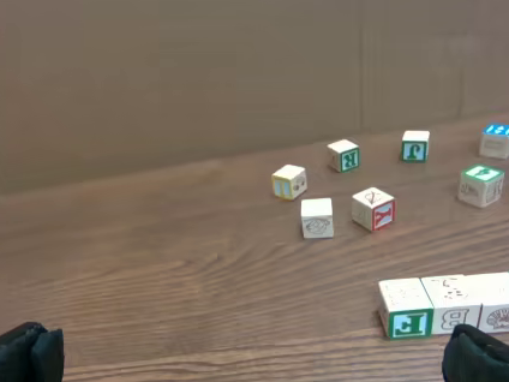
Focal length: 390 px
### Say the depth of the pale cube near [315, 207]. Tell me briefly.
Close to 393 millimetres.

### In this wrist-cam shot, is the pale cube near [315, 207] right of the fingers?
Yep.

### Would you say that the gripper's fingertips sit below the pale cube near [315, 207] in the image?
Yep.

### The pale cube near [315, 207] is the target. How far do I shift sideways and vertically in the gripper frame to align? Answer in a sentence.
Shift 78 millimetres to the right and 101 millimetres down.

